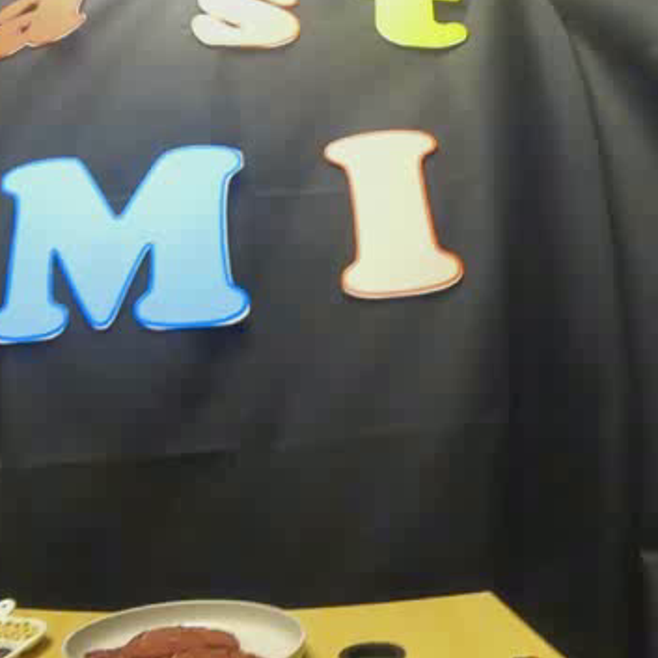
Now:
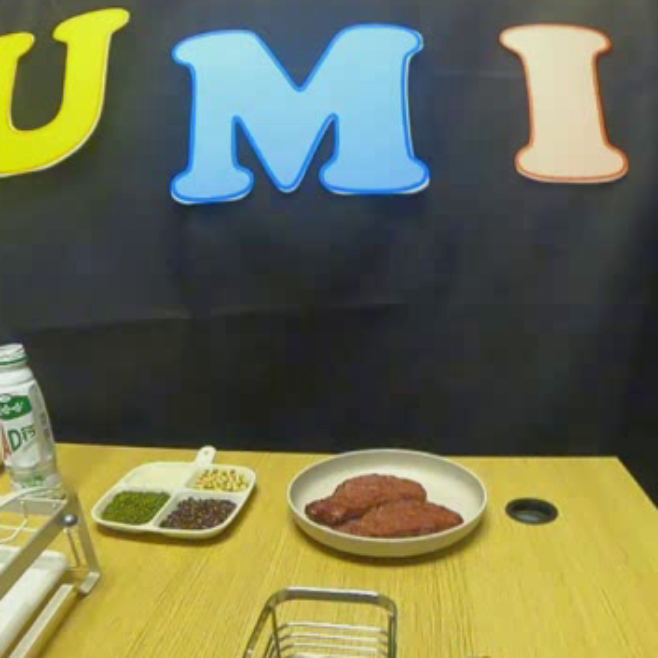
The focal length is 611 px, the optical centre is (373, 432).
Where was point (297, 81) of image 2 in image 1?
[116, 209]
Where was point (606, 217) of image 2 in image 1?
[445, 330]
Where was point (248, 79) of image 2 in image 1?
[69, 209]
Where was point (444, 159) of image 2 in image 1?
[266, 284]
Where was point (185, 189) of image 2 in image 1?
[0, 328]
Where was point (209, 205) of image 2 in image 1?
[24, 345]
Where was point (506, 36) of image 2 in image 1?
[330, 148]
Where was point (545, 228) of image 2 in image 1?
[378, 350]
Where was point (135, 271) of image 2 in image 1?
out of view
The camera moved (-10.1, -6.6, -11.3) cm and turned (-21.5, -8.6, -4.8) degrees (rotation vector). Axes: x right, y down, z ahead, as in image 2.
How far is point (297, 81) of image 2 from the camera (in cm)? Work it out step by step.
In image 1: (116, 209)
Lens distortion: too large to triangulate
Depth ≈ 69.3 cm
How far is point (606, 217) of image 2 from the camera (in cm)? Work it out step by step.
In image 1: (445, 330)
Lens distortion: too large to triangulate
Depth ≈ 76.5 cm
